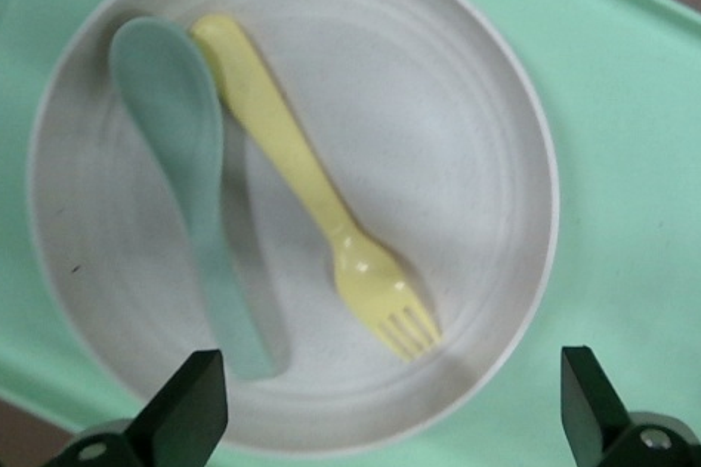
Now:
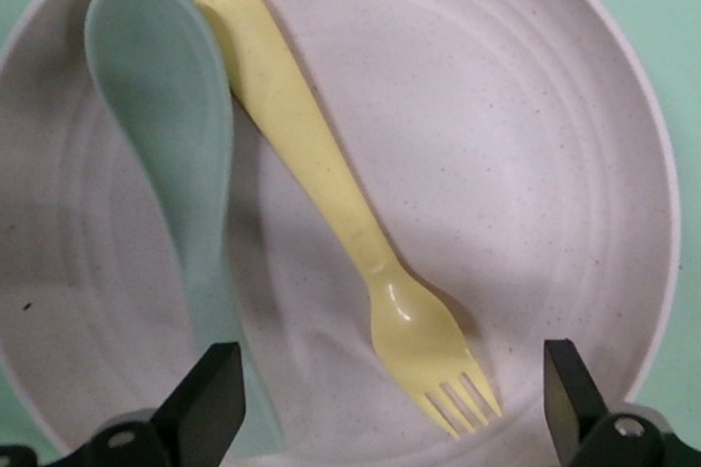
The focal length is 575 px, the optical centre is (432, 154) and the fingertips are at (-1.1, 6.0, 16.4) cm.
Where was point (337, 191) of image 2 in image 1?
[304, 172]
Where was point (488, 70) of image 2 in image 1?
[417, 73]
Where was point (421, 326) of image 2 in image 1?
[374, 273]
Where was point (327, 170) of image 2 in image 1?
[296, 156]
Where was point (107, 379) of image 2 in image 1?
[137, 324]
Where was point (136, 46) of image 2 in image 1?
[148, 70]
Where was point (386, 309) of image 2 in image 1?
[346, 261]
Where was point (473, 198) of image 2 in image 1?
[410, 173]
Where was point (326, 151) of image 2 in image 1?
[294, 142]
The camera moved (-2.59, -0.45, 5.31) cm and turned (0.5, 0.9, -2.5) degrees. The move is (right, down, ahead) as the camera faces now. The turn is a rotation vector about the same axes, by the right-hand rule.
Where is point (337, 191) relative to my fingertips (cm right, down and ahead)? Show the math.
In image 1: (304, 172)
Lens distortion: small
Without the rotation = (304, 172) rotated by (-0.5, -0.9, 2.5) degrees = (294, 171)
Disparity in x = 294 - 337 = -43 px
Pixels from centre = 294 - 432 = -138 px
Depth = (focal length * move right - pixels from centre * move ahead) / disparity = (575 * (-2.59) - (-138) * 5.31) / (-43) = (-1489.25 - (-732.78)) / (-43) = -756.47 / (-43) = 17.6 cm
Right of the camera = (x - centre x) * depth / focal length = (337 - 432) * 17.6 / 575 = -2.9 cm
Down from the camera = (y - centre y) * depth / focal length = (191 - 154) * 17.6 / 575 = 1.1 cm
From the fingertips = (right, down, depth) - fingertips = (-2.9, 1.1, 17.6) - (-1.1, 6.0, 16.4) = (-1.8, -4.9, 1.2) cm
Is that point where the fingertips would close? no
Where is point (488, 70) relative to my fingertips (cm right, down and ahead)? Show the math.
In image 1: (417, 73)
Lens distortion: small
Without the rotation = (417, 73) rotated by (-0.5, -0.9, 2.5) degrees = (411, 77)
Disparity in x = 411 - 488 = -77 px
Pixels from centre = 411 - 432 = -21 px
Depth = (focal length * move right - pixels from centre * move ahead) / disparity = (575 * (-2.59) - (-21) * 5.31) / (-77) = (-1489.25 - (-111.51)) / (-77) = -1377.74 / (-77) = 17.9 cm
Right of the camera = (x - centre x) * depth / focal length = (488 - 432) * 17.9 / 575 = 1.7 cm
Down from the camera = (y - centre y) * depth / focal length = (70 - 154) * 17.9 / 575 = -2.6 cm
From the fingertips = (right, down, depth) - fingertips = (1.7, -2.6, 17.9) - (-1.1, 6.0, 16.4) = (2.8, -8.6, 1.5) cm
Is that point where the fingertips would close? no
